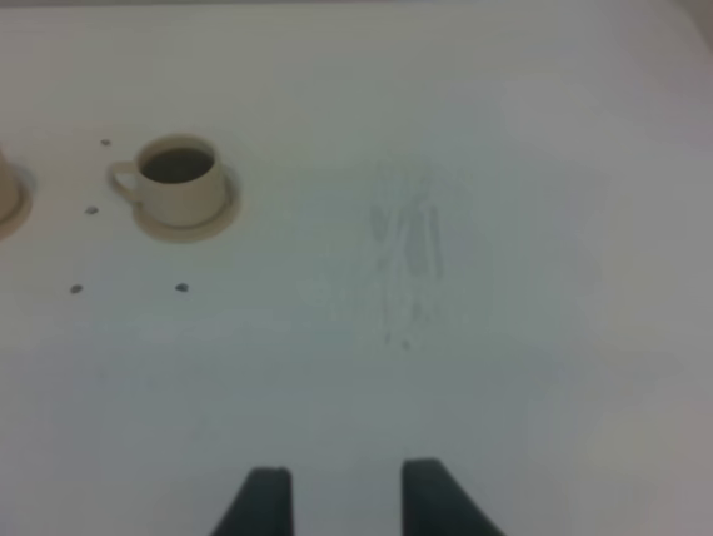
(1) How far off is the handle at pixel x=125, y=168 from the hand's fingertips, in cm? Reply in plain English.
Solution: From the fingertips, the distance to the handle at pixel x=125, y=168 comes to 42.2 centimetres.
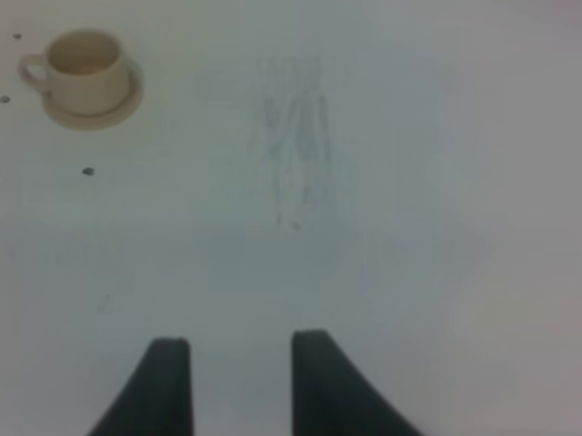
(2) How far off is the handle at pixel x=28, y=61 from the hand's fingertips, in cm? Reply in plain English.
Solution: From the fingertips, the distance to the handle at pixel x=28, y=61 comes to 43.3 centimetres.
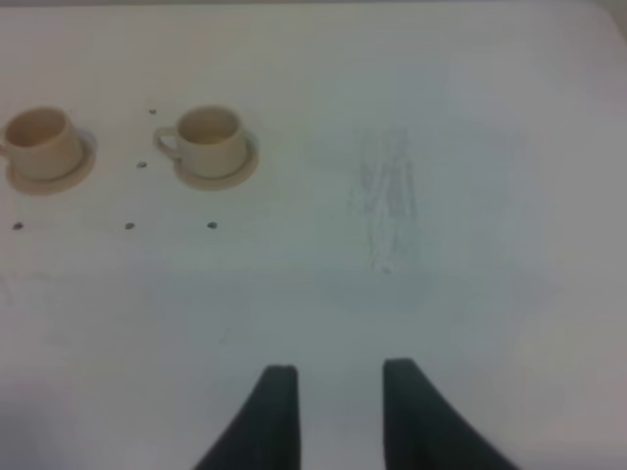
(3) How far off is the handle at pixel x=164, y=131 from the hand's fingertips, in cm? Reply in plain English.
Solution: From the fingertips, the distance to the handle at pixel x=164, y=131 comes to 43.0 centimetres.
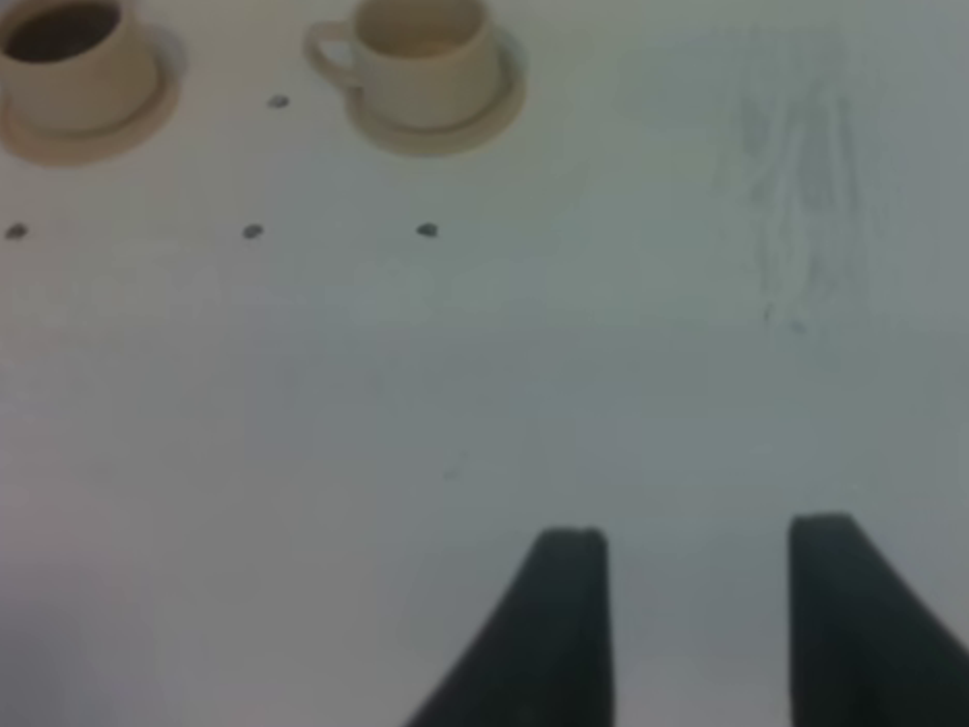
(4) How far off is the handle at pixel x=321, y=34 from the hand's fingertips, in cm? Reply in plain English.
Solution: From the fingertips, the distance to the handle at pixel x=321, y=34 comes to 43.2 centimetres.
